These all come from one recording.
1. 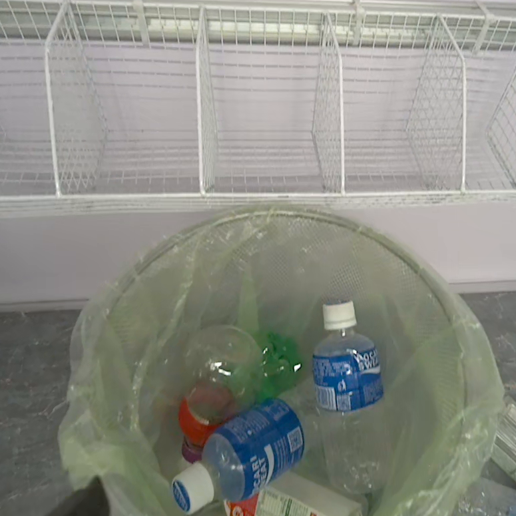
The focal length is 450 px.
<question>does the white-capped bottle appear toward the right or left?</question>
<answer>Right</answer>
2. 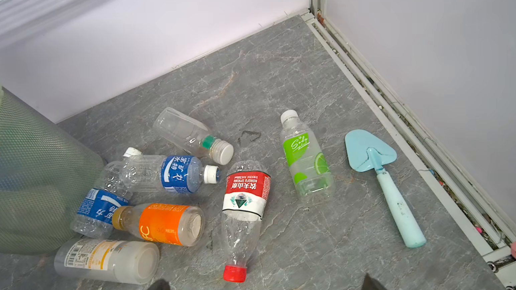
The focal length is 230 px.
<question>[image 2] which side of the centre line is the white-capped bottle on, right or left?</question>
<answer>Left</answer>
